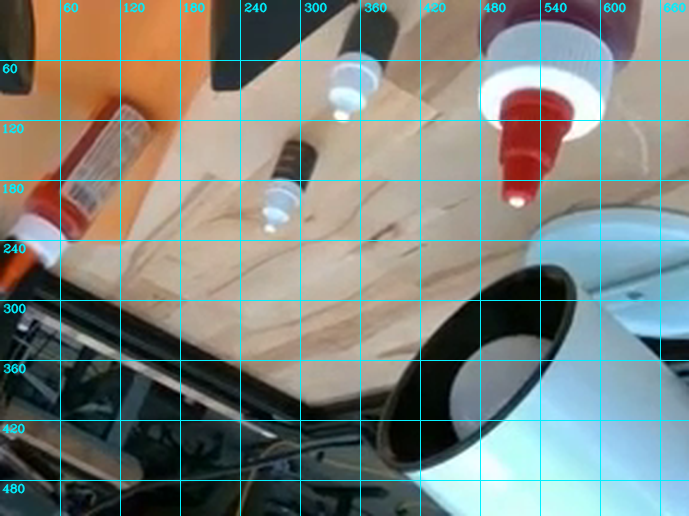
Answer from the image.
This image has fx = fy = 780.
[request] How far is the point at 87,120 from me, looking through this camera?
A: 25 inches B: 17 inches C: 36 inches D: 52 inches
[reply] B
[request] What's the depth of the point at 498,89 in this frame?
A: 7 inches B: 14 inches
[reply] A
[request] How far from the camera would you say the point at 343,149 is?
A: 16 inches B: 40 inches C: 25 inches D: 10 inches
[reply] A
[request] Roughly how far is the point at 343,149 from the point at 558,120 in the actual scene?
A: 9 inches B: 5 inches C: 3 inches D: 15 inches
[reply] A
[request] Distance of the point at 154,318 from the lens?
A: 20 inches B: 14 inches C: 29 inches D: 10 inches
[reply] C
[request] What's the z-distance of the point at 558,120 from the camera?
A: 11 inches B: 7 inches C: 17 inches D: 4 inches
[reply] B
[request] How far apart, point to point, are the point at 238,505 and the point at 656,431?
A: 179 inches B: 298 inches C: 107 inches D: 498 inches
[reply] A
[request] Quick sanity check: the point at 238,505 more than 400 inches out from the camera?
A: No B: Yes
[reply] A
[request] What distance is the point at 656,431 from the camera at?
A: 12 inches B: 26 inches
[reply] A
